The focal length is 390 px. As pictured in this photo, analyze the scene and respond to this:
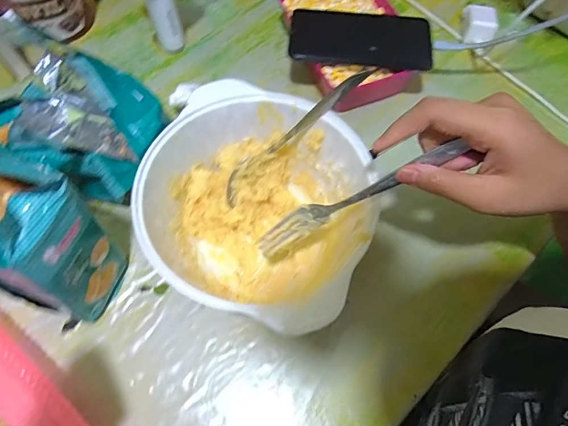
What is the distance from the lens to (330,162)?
352mm

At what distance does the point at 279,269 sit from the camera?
0.37 meters

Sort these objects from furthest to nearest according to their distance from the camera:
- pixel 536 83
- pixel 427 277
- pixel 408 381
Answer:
pixel 536 83 > pixel 427 277 > pixel 408 381

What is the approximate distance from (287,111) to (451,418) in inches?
10.66

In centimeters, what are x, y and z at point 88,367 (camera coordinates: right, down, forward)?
(-17.3, 13.7, 34.1)

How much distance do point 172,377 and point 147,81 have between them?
1.116 ft

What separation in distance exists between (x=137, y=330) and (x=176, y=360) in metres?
0.05

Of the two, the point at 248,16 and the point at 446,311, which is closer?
the point at 446,311

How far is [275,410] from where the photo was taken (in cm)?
32.5

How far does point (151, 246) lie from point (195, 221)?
89 mm

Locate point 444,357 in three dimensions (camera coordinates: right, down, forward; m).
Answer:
(0.140, 0.126, 0.336)

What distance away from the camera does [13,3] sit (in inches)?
16.63

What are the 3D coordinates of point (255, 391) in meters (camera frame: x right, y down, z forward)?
(-0.024, 0.153, 0.330)

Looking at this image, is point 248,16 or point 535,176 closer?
point 535,176

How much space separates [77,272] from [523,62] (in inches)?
21.50

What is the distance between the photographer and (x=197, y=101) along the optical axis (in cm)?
32.9

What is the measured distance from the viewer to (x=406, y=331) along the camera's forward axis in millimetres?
348

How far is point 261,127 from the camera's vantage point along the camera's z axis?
358 mm

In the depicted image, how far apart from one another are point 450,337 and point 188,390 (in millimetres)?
234

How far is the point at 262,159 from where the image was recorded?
0.35m

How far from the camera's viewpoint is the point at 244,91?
1.097 ft

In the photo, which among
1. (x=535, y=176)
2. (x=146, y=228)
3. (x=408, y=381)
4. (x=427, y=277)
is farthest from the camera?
(x=427, y=277)

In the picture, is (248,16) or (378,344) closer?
(378,344)
